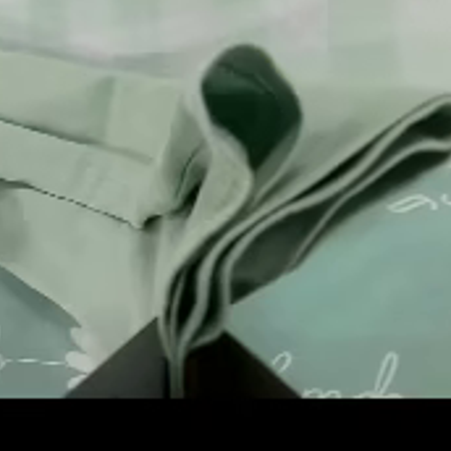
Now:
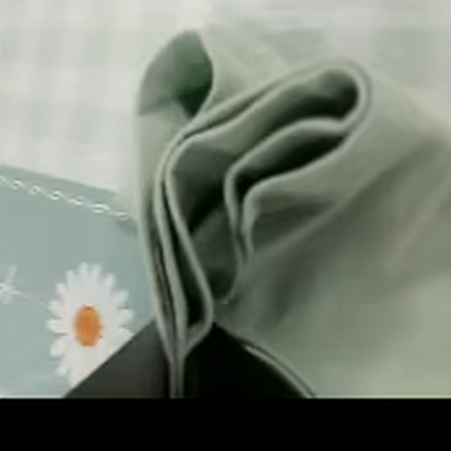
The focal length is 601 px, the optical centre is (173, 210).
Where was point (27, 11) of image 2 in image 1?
out of view
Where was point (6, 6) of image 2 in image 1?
out of view
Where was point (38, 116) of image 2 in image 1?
out of view
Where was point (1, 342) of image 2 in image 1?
out of view
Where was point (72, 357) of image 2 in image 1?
out of view
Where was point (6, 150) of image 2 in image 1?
out of view
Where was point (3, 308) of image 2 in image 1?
out of view
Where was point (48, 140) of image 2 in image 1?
out of view
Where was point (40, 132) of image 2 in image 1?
out of view
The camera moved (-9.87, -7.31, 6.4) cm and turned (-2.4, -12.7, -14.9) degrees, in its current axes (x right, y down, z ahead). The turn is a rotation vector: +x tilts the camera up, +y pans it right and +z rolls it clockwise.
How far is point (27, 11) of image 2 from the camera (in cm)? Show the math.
In image 1: out of view, so can't triangulate
Depth by eye ≈ 69.1 cm
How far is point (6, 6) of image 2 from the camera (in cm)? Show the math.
In image 1: out of view, so can't triangulate
Depth by eye ≈ 71.6 cm
